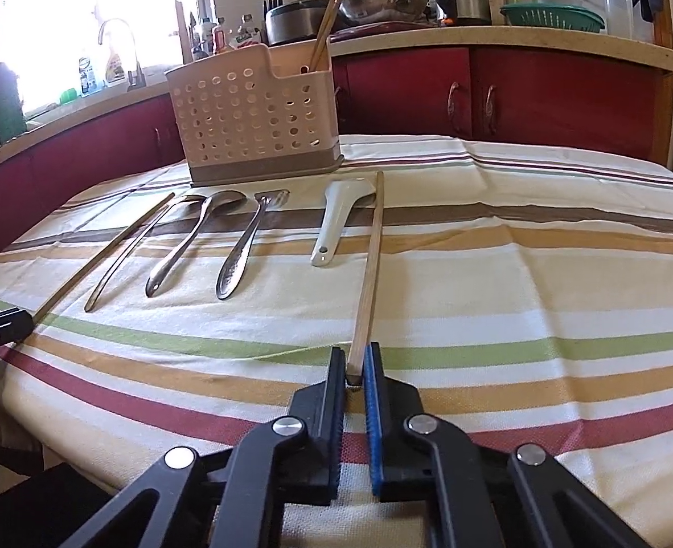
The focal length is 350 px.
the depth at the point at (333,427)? 3.3 inches from the camera.
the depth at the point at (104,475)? 3.7 inches from the camera.
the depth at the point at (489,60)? 21.1 inches from the camera.
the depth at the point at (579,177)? 11.1 inches from the camera.
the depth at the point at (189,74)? 12.2 inches from the camera.
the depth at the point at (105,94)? 42.9 inches from the camera.
